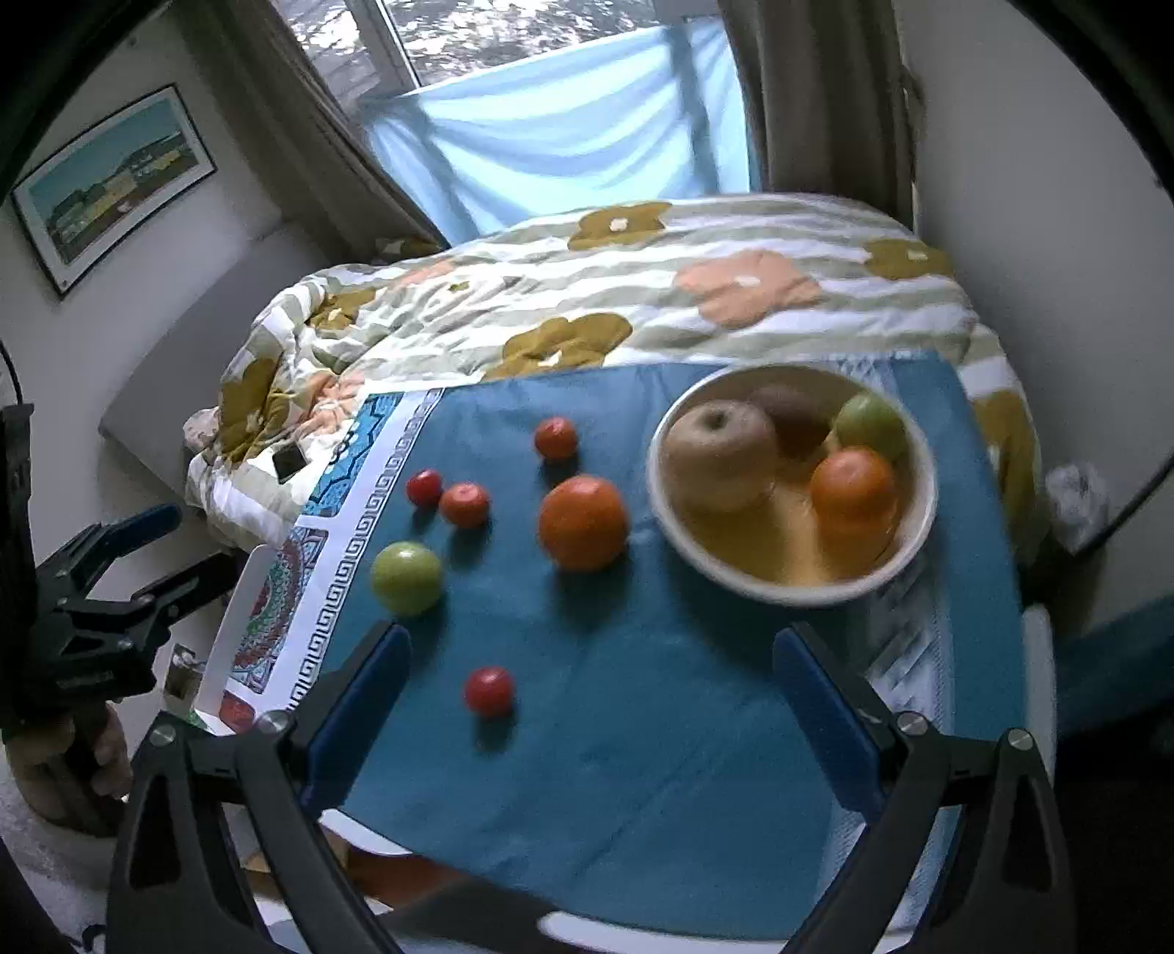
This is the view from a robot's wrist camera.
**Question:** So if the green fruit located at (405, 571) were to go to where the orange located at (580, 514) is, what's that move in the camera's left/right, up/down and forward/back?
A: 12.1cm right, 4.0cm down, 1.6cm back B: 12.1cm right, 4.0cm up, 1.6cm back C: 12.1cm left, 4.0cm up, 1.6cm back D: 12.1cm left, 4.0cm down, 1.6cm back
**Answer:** B: 12.1cm right, 4.0cm up, 1.6cm back

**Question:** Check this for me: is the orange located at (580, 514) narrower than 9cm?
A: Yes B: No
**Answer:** A: Yes

